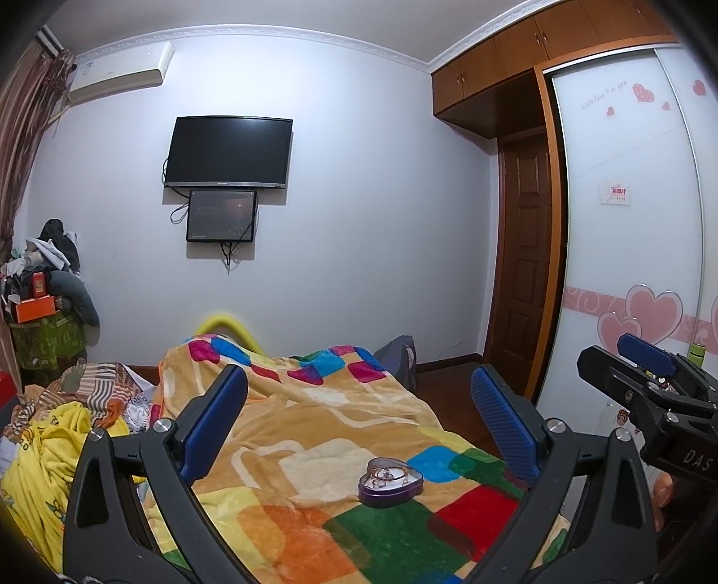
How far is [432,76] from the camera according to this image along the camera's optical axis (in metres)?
1.730

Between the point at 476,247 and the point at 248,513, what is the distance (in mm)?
2310

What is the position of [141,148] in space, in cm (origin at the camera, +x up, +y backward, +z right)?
(85.6, -111.4, -132.6)

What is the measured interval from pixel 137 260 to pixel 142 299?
23.6cm

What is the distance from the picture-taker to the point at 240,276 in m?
1.514

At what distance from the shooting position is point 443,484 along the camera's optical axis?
36.5 centimetres

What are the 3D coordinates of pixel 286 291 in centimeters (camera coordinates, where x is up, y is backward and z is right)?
(-1.1, -163.6, -43.8)

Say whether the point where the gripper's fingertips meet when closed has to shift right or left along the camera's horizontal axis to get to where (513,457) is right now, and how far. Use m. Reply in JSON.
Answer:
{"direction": "right", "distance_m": 0.056}

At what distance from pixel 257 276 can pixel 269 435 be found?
1.214 m

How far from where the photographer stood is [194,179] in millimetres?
1244

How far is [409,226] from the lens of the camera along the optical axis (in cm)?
188.0

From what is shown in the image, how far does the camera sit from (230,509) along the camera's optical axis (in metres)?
0.261

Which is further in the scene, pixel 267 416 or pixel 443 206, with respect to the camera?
pixel 443 206

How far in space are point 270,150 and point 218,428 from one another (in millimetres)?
1618

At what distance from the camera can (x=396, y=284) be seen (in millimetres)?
1916

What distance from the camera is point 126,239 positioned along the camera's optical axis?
118.5cm

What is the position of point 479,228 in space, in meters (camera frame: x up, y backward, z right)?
(0.514, -2.150, 1.023)

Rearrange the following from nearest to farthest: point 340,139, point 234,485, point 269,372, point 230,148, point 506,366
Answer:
point 234,485 → point 269,372 → point 230,148 → point 340,139 → point 506,366

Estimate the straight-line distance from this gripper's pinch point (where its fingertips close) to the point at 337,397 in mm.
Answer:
753

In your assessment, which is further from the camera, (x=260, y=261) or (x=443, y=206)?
(x=443, y=206)

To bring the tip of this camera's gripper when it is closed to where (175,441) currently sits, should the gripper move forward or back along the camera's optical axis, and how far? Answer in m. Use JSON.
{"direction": "back", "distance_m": 0.073}

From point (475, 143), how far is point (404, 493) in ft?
8.184

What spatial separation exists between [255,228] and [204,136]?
0.651m

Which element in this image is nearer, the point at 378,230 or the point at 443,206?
the point at 378,230

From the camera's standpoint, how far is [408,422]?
1.999 feet

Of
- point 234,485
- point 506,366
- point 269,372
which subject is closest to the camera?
point 234,485

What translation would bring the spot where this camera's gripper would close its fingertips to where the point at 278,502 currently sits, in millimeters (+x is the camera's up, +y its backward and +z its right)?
(-275, -169, -117)
